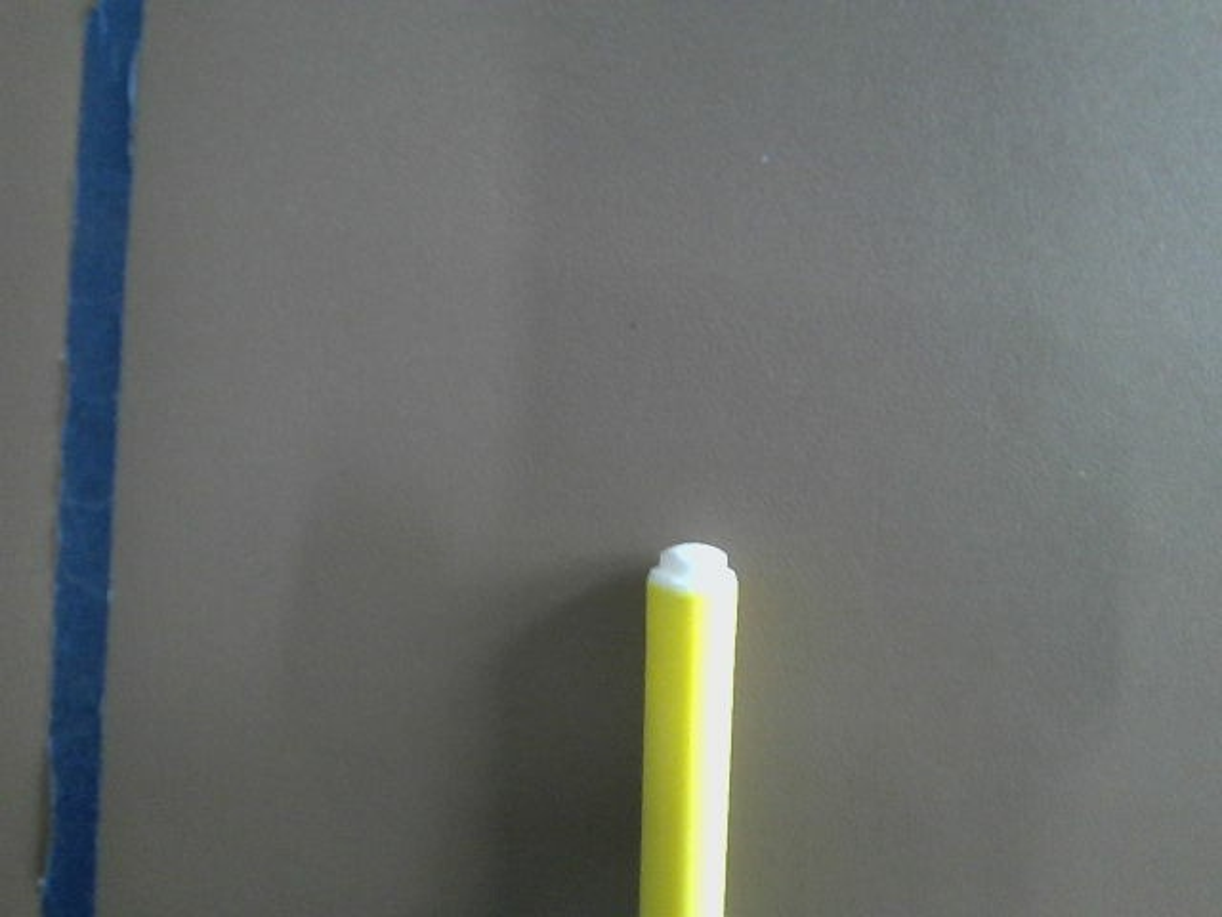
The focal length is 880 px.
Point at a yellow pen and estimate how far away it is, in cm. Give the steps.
Position in the image: (688, 747)
Opposite edges: (643, 729), (731, 731)
Size in pixels = sqrt((731 - 643)**2 + (731 - 729)**2) = 88 px
Physical size ~ 1.6 cm
Distance = focal length * physical size / size in pixels = 880 * 1.6 / 88 = 16.0 cm
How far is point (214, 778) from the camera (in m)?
0.165
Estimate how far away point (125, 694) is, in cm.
16.3
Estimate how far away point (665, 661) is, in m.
0.154
